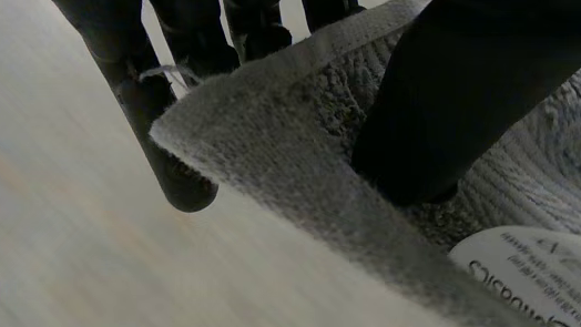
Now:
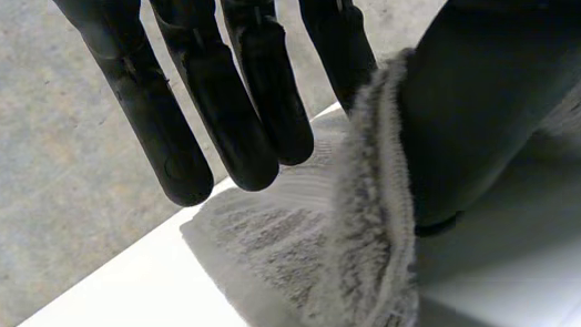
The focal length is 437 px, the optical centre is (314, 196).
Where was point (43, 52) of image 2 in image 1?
[278, 323]
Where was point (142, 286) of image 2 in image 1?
out of view
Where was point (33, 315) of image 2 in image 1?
out of view
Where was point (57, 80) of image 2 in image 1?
out of view
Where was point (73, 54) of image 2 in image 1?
[303, 316]
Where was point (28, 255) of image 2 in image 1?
out of view
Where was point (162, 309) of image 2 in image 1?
out of view
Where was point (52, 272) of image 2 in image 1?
out of view
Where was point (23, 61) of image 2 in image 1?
out of view
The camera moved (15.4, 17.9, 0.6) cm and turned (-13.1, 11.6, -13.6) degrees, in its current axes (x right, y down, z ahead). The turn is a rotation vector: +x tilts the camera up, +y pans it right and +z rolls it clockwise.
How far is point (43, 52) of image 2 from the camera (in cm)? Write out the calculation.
Match in image 1: (278, 323)
Lens distortion: small
Without the rotation = (278, 323) rotated by (13.1, -11.6, 13.6) degrees = (172, 201)
Shift in y = 201 − 52 = 149 px
Pixels from centre = 201 − 196 = 5 px
Depth = (focal length × move down − pixels from centre × move ahead) / shift = (437 × 17.9 − 5 × 0.6) / 149 = (7822.3 − 3) / 149 = 7819.3 / 149 = 52.5 cm
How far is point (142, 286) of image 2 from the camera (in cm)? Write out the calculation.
Match in image 1: out of view, so can't triangulate
Depth ≈ 43.7 cm
